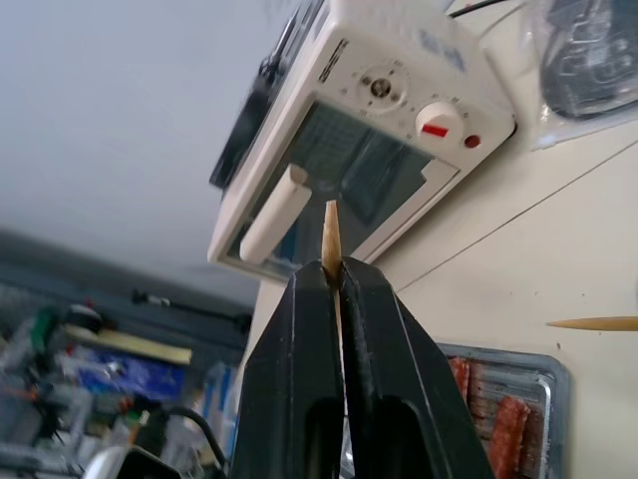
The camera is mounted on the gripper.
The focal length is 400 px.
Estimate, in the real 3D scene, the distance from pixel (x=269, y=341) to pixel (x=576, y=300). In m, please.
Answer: 0.28 metres.
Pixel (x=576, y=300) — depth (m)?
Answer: 0.27 metres.
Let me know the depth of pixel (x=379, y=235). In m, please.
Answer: 0.44 metres.
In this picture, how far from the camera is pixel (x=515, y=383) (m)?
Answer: 0.27 metres.
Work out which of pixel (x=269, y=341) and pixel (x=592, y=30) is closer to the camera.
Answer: Pixel (x=269, y=341).
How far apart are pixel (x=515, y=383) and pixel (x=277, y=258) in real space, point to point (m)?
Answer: 0.29 metres.
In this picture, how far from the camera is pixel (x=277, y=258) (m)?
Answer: 0.48 metres.
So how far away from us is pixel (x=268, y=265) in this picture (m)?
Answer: 0.49 metres.
